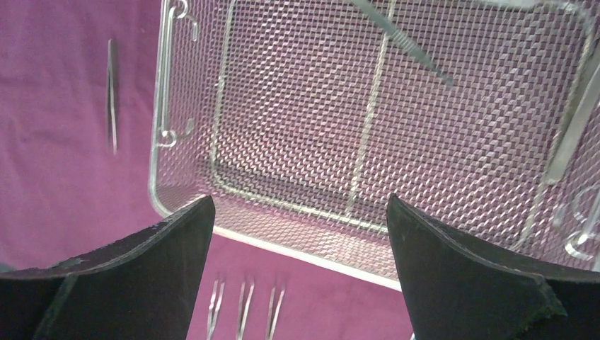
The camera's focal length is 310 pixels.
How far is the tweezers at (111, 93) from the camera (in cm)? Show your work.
Physical size ≈ 12.7 cm
Endpoints: (110, 39), (112, 148)
Size in pixels = √((112 - 110)² + (148 - 39)²) = 109 px
Depth = focal length × physical size / size in pixels = 310 × 12.7 / 109 = 36.1 cm
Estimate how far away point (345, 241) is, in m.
0.29
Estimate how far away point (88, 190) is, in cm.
39.2
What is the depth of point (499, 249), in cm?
8.6
